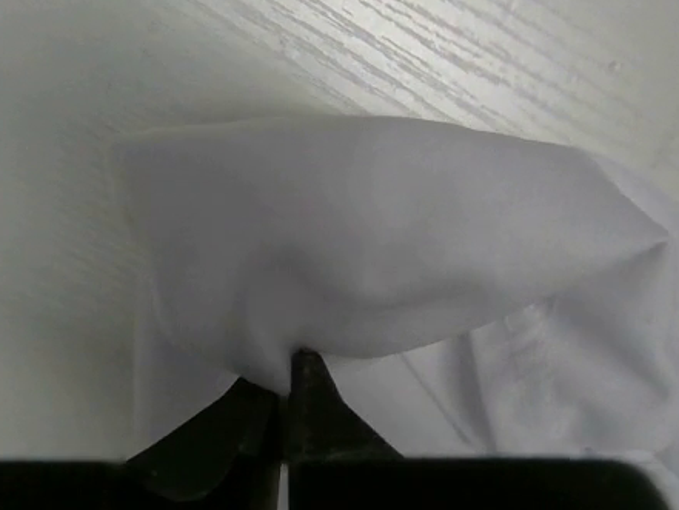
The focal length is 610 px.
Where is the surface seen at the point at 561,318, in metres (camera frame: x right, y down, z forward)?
(0.059, 0.017, 0.163)

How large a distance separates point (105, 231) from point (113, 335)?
29 mm

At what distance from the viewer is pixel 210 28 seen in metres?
0.145

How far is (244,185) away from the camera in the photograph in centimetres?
14.8

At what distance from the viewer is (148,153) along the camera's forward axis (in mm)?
149

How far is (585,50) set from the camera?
0.512 ft

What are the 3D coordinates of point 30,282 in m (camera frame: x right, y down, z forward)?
(-0.082, 0.007, 0.156)

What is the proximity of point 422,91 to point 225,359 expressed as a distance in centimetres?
8.5

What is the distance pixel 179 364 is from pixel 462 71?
0.106 meters

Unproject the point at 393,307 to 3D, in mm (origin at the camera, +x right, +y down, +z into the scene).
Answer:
(14, 13, 154)

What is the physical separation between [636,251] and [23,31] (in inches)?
6.30

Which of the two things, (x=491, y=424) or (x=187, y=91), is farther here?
(x=491, y=424)

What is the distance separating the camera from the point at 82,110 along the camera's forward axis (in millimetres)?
147

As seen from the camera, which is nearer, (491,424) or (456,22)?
(456,22)

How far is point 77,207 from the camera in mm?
153

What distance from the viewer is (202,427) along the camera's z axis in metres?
0.093

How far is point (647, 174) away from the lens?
6.56 inches

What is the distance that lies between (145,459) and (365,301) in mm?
83

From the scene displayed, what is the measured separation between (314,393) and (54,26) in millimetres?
105

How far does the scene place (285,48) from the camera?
5.84 inches
